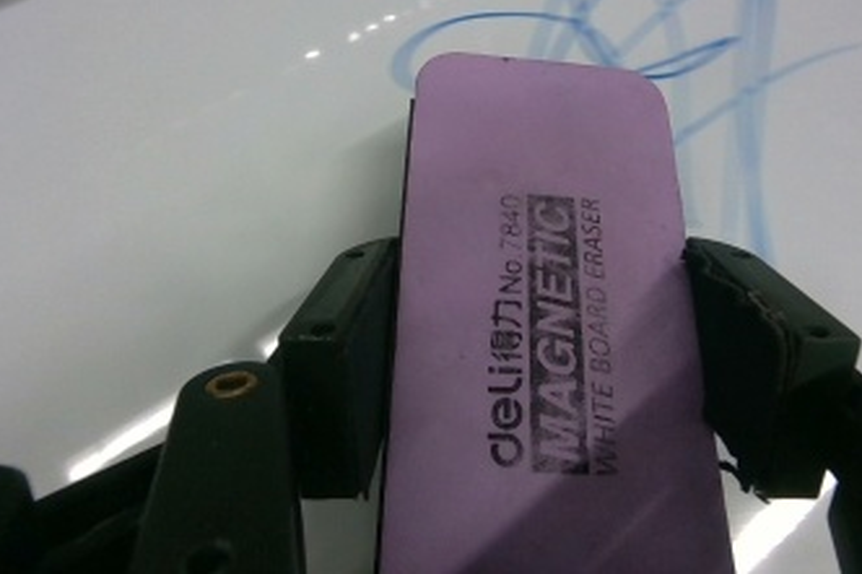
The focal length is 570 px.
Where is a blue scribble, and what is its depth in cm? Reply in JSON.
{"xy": [567, 40], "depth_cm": 15.5}
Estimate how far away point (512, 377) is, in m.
0.079
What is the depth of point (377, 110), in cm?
14.0
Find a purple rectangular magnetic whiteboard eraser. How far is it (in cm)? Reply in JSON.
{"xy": [551, 458], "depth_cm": 7.6}
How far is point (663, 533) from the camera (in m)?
0.074
